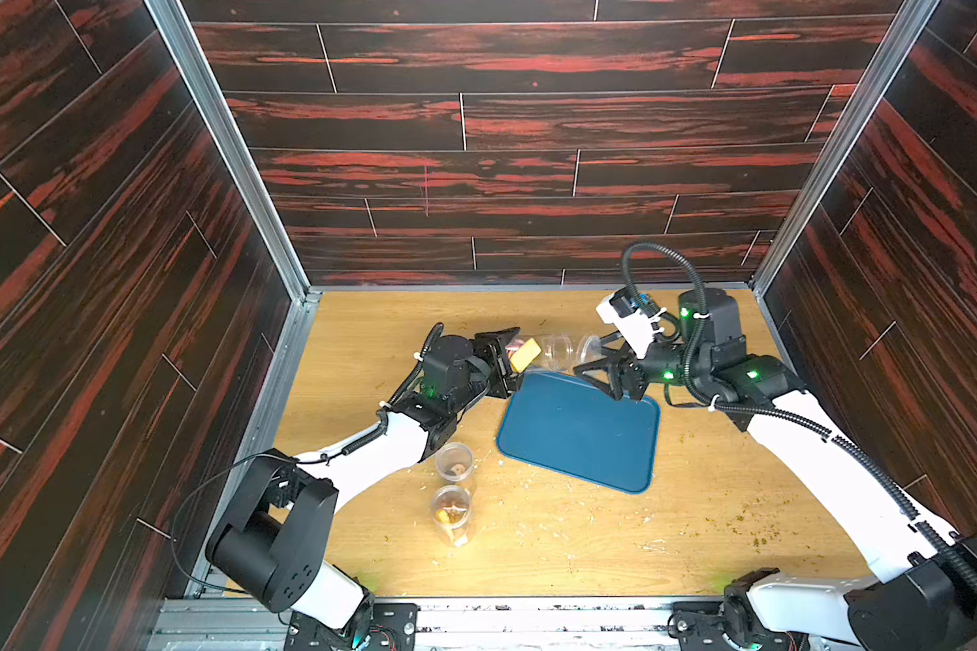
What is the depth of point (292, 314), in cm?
123.7
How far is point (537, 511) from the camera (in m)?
0.873
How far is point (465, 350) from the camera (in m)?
0.666
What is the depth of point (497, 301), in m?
1.205
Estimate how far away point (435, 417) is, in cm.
66.2
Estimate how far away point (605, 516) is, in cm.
86.9
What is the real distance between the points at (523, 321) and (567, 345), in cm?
37.8
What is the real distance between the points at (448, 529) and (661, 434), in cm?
46.1
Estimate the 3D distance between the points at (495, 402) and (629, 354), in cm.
43.5
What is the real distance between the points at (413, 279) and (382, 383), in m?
0.318
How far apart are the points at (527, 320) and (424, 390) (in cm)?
52.4
